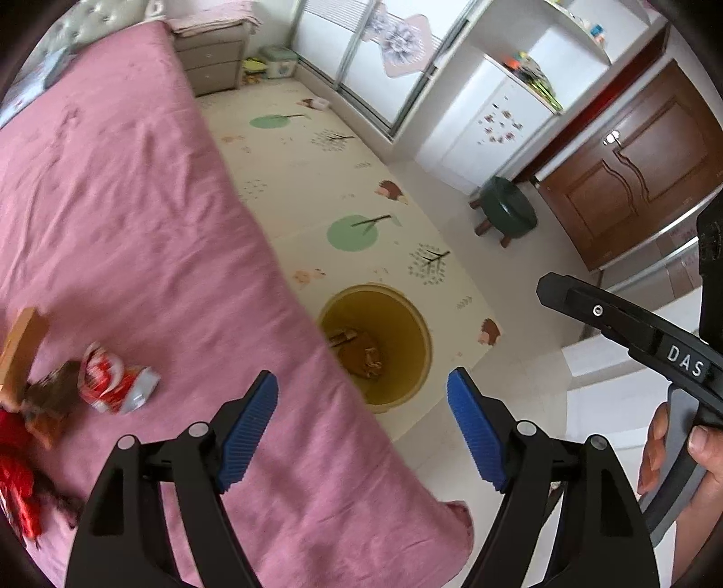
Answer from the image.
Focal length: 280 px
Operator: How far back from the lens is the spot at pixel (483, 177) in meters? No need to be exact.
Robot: About 1.25m.
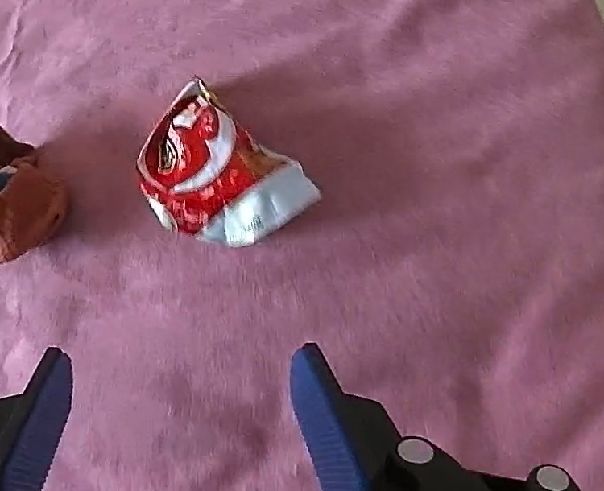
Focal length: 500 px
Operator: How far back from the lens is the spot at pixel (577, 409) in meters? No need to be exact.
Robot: About 0.20m.
